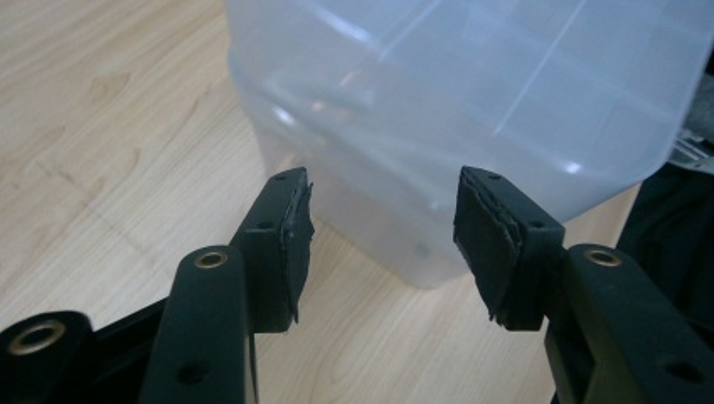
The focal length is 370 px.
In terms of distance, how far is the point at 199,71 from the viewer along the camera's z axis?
32.0cm

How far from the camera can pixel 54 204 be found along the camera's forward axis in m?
0.262

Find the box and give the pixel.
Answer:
[470, 101]

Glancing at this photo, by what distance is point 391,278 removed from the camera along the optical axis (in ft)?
0.884

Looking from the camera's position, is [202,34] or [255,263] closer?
[255,263]

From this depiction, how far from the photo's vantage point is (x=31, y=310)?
0.769ft

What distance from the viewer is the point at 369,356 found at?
0.248 meters

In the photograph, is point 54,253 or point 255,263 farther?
point 54,253

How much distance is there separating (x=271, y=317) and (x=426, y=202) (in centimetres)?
10.6

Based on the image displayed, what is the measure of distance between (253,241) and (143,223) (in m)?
0.229

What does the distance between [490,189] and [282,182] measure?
5.7cm

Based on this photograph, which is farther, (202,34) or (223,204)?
(202,34)

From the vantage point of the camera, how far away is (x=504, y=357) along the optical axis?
0.843 feet

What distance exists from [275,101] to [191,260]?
4.97 inches

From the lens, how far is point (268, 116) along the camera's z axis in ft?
0.631

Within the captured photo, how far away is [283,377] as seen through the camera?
0.777 feet

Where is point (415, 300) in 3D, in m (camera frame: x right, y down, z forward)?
(0.042, 0.071, 0.265)

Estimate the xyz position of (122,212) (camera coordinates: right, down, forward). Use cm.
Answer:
(-17.2, 0.8, 26.5)
